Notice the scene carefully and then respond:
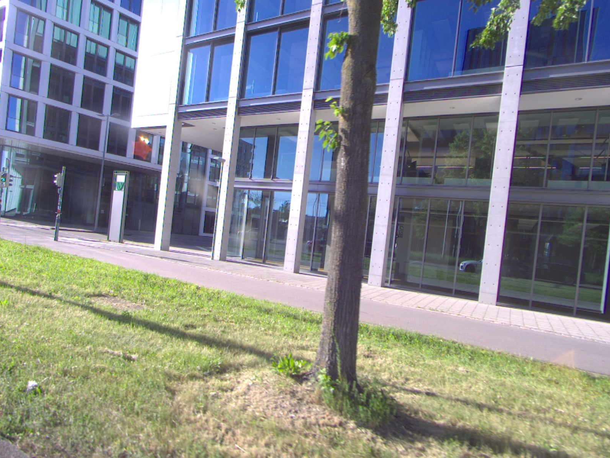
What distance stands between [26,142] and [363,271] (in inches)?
1490

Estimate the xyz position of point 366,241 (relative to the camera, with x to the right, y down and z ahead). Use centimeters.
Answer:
(51, 10, 311)

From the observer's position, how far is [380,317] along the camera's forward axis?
8611 mm

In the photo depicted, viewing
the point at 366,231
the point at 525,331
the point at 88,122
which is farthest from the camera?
the point at 88,122

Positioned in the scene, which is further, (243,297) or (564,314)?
(564,314)

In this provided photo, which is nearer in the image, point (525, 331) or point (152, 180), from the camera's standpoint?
point (525, 331)

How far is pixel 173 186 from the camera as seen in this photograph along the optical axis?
20.0m

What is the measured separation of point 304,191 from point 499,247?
7.54 metres

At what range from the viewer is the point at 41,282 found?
259 inches

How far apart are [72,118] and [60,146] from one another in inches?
106

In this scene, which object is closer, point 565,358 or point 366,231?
point 366,231

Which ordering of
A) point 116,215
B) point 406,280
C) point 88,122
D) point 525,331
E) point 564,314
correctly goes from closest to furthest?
point 525,331 → point 564,314 → point 406,280 → point 116,215 → point 88,122

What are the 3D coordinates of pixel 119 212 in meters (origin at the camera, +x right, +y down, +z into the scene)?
(-10.92, -0.93, 21.80)

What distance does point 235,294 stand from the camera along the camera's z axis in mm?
9165

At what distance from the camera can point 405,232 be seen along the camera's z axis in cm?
1722

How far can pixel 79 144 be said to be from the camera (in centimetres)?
3443

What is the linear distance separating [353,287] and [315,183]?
14.8 meters

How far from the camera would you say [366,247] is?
3151mm

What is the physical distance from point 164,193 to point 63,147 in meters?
20.3

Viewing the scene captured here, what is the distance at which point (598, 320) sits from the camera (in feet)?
41.3

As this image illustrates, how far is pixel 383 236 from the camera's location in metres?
14.0

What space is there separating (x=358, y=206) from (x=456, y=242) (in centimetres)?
1285

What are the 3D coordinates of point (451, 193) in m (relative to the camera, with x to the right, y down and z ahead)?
(5.65, -1.31, 14.78)
